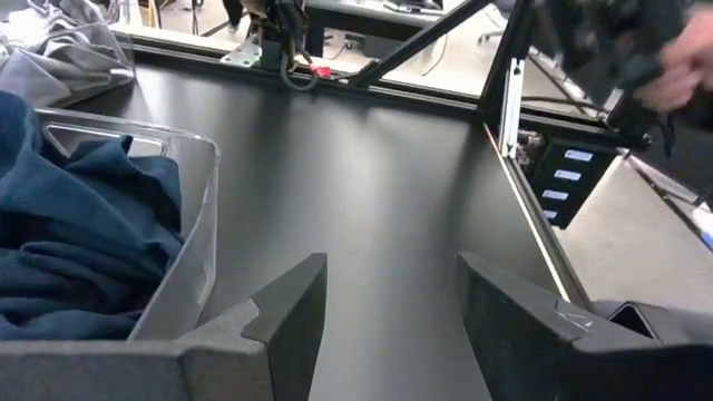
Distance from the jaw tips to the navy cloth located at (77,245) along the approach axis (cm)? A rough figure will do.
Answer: 6cm from the fingertips.
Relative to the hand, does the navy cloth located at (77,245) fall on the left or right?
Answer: Left for the navy cloth located at (77,245).
